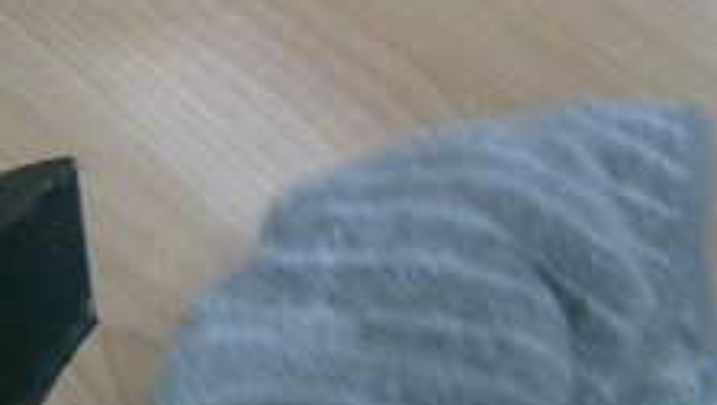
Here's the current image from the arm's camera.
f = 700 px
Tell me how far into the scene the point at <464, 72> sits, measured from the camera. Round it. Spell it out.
Twenty-four centimetres.

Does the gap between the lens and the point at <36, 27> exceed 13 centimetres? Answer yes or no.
Yes.

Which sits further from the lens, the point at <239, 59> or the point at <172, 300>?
The point at <239, 59>.

